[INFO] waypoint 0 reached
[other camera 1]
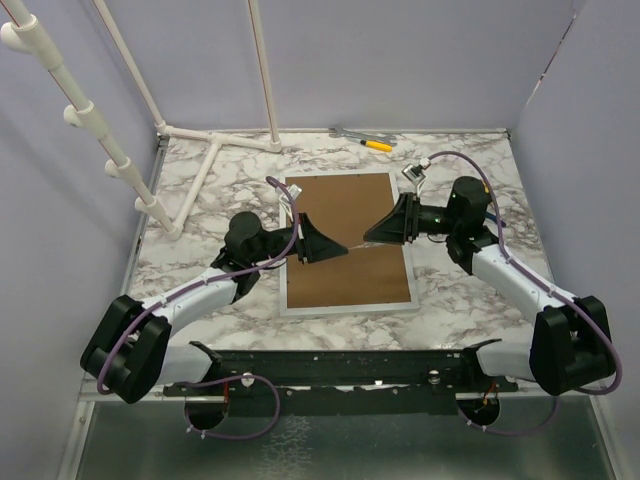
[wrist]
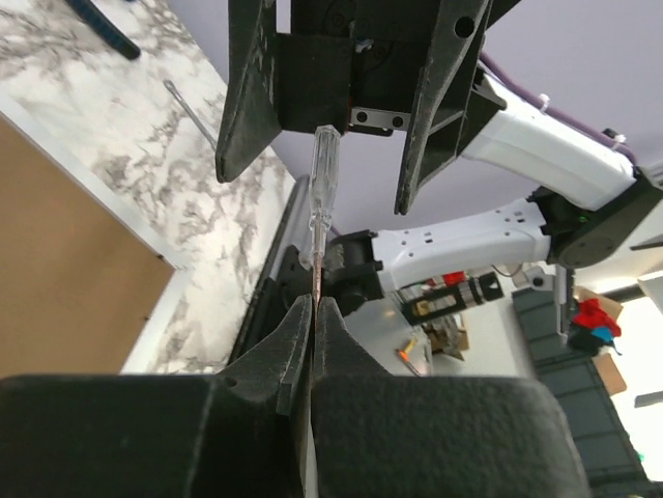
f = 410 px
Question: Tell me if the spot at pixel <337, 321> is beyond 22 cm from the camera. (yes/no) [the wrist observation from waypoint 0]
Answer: no

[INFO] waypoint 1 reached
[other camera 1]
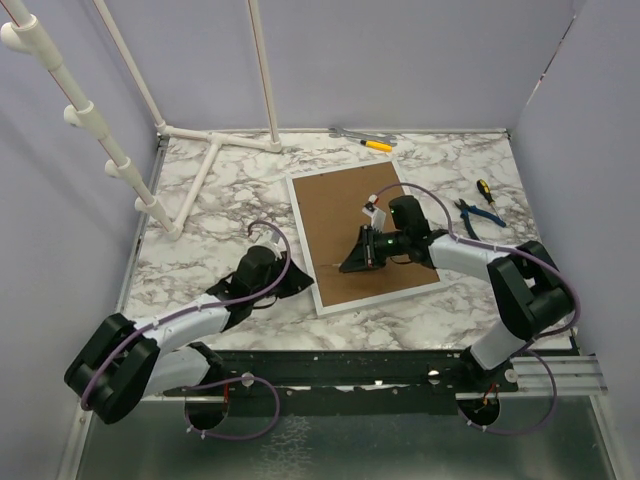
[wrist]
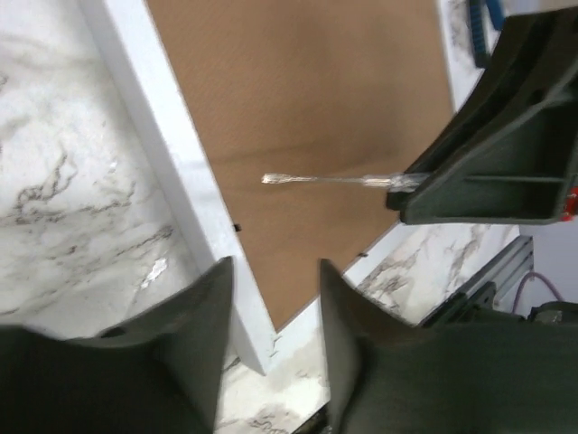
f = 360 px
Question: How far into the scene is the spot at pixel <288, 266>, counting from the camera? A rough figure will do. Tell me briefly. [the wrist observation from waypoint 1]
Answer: Close to 23 cm.

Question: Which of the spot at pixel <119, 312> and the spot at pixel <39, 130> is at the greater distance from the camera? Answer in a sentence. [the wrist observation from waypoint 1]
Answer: The spot at pixel <119, 312>, it's more distant.

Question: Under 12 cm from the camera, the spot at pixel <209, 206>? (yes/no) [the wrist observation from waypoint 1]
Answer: no

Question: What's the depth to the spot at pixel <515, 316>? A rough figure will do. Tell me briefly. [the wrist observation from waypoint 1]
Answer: Roughly 45 cm.

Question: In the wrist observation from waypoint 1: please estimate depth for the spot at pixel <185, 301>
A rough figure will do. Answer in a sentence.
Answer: That's 10 cm.

